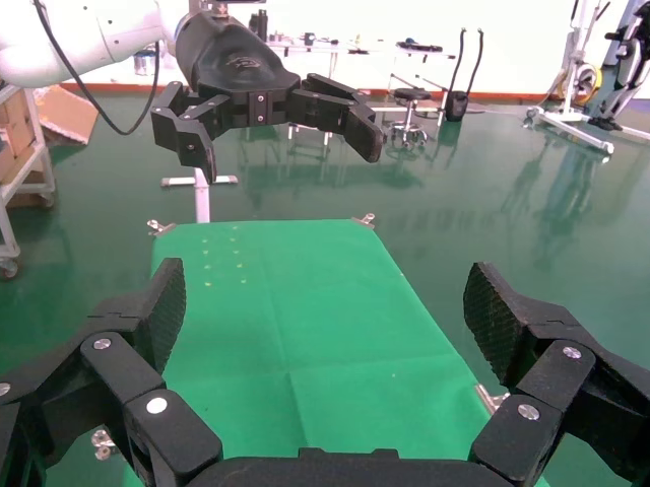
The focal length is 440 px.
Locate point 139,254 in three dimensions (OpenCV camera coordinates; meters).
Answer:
(-0.964, 0.055, 2.251)

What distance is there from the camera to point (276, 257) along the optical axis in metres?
1.155

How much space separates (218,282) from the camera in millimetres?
1055

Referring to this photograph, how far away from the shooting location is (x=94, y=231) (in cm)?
241.0

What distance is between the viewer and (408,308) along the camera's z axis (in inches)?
39.05

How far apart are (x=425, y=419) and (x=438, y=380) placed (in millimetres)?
93

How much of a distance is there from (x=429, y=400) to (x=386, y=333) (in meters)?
0.175

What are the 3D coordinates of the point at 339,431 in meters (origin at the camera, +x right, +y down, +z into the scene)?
(0.024, 0.307, 0.720)

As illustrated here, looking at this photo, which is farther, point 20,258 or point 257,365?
point 20,258

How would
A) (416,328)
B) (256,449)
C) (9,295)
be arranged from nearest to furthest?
1. (256,449)
2. (416,328)
3. (9,295)

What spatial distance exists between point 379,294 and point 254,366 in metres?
0.347

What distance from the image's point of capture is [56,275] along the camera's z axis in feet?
6.736

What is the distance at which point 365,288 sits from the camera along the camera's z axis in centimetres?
105.0

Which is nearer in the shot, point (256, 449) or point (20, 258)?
point (256, 449)

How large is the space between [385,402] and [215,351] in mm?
336

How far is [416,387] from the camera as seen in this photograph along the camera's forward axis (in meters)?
0.805

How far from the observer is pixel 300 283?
3.477 ft

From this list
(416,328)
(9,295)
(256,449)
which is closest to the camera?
(256,449)

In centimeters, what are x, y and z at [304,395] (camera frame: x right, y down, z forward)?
(-3.7, 26.8, 77.8)

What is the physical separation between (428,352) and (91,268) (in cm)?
184.2

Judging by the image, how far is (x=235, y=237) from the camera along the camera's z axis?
1231mm

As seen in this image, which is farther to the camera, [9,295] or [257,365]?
[9,295]

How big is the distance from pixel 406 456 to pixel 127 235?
7.007 feet
